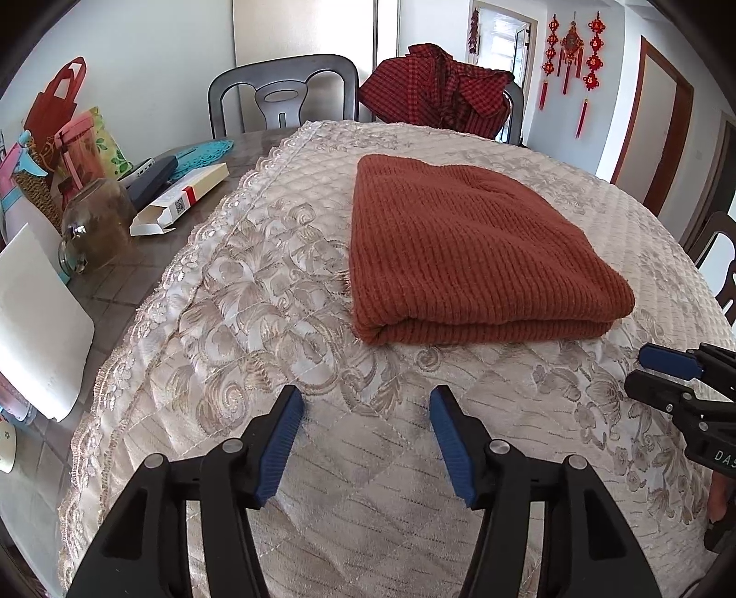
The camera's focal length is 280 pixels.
Q1. The quilted beige tablecloth at <285, 285> or the red checked garment at <442, 92>, farther from camera?
A1. The red checked garment

Q2. Is the white box at <184, 198> farther from the camera than the rust-brown knitted sweater at <465, 249>, or is it the other way around?
A2. The white box

Q3. What's the 3D distance the spot at pixel <250, 444> to the red checked garment at <442, 92> (m)?
A3. 0.833 m

Q4. If I drew a straight line from the quilted beige tablecloth at <285, 285> to the white box at <184, 198>, how long would it be (m)?
A4. 0.182 m

